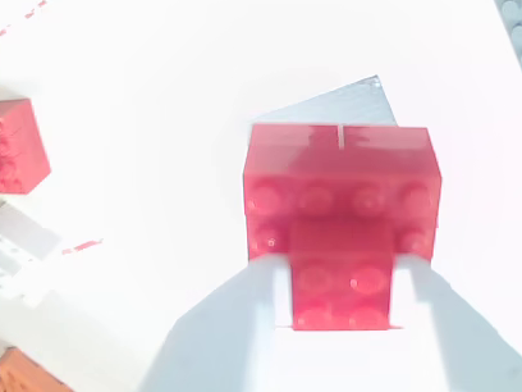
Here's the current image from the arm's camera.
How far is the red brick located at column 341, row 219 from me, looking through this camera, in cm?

11.6 centimeters

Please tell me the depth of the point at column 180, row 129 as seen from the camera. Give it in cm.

24.2 centimeters

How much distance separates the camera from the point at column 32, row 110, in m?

0.256 meters

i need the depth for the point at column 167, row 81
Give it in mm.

234 millimeters

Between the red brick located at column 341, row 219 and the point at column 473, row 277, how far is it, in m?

0.139 meters

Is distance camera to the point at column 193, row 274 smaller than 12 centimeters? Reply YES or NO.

NO

